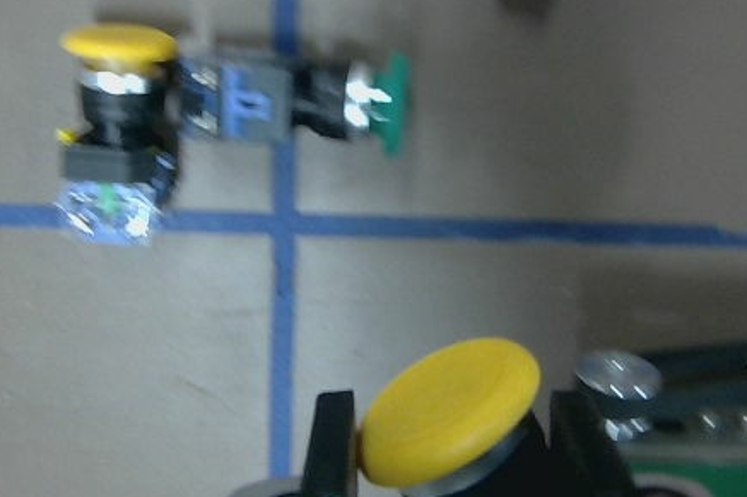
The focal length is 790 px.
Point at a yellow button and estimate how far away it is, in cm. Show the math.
Pixel: (462, 398)
Endpoints: (360, 463), (532, 357)
Size in pixels = sqrt((532 - 360)^2 + (463 - 357)^2) = 202 px
Actual size ≈ 3.6 cm
Depth = focal length * actual size / size in pixels = 790 * 3.6 / 202 = 14.1 cm
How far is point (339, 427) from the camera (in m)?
0.141
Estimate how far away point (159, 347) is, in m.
0.334
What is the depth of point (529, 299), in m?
0.329
